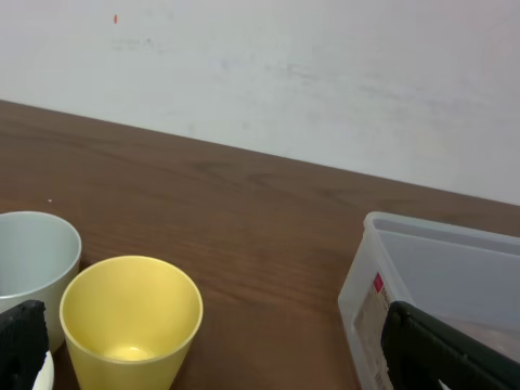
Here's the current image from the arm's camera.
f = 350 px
Operator: Claim one: the yellow cup at (132, 304) sits left of the white cup at (9, 259). Claim two: the yellow cup at (132, 304) sits right of the white cup at (9, 259). Which claim is true, the second claim or the first claim?
Robot: The second claim
Operator: Reading this image like a line of English text, which would you reach first, the yellow cup at (132, 304) or the white cup at (9, 259)?
Robot: The white cup
